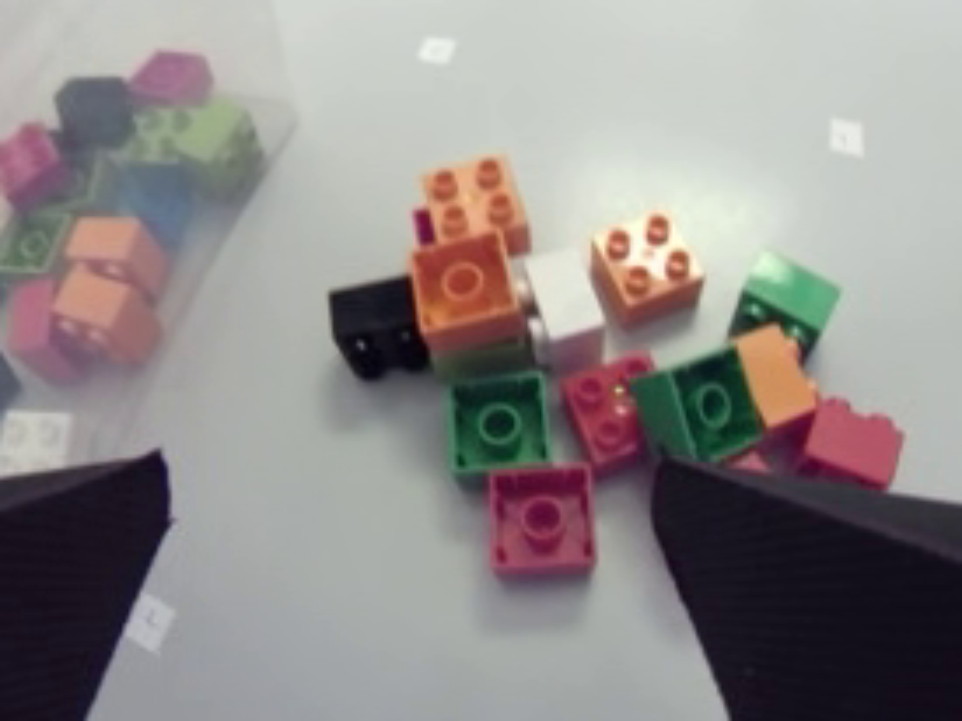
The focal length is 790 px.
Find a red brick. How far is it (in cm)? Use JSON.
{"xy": [543, 530], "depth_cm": 24.0}
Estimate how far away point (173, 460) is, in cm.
28.8
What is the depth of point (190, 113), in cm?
28.2
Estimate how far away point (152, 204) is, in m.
0.28
